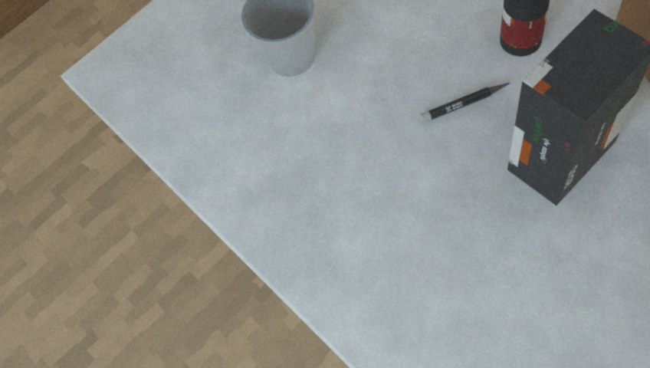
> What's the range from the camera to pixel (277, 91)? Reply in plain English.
84.0cm, roughly.
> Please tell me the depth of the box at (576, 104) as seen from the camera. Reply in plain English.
About 59.0cm.
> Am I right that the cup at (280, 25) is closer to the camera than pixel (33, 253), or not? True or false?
True
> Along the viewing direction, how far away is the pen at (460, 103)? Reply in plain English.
It's about 78.6cm away.
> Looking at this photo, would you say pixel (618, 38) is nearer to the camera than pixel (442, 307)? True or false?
True
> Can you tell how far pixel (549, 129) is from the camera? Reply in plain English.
It's about 63.0cm away.
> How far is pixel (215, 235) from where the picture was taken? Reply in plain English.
180.2cm, roughly.
